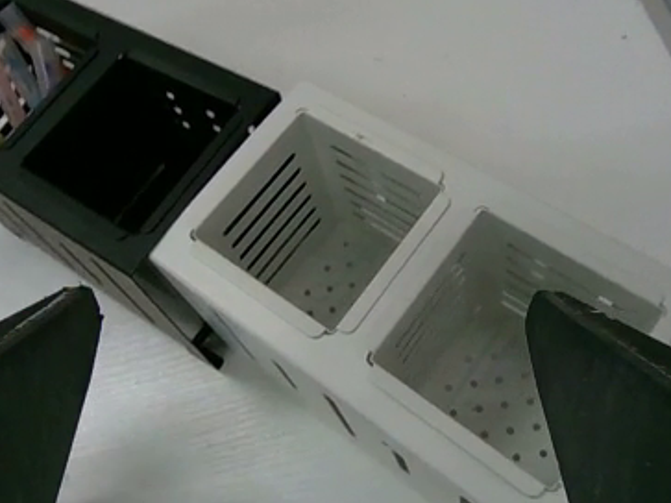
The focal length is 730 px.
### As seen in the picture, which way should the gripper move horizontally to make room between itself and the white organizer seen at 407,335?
left

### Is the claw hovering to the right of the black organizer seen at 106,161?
Yep

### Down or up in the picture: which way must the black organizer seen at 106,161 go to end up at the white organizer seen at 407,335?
down

